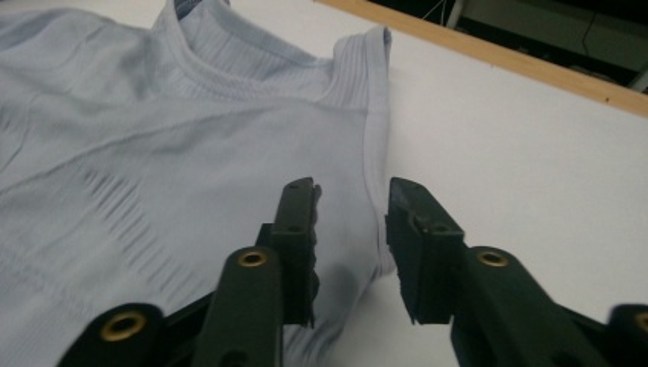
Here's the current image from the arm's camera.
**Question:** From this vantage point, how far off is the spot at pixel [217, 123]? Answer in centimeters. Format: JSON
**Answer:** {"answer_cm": 20.6}

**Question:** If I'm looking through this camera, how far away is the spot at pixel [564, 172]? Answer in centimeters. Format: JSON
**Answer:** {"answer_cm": 22.9}

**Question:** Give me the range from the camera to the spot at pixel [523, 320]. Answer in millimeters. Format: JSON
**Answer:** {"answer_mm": 52}

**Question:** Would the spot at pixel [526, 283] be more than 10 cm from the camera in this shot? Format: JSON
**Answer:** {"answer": false}

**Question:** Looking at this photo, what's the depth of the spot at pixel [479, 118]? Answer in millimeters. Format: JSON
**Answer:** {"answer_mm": 260}

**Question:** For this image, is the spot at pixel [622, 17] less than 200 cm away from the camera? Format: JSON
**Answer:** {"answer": true}

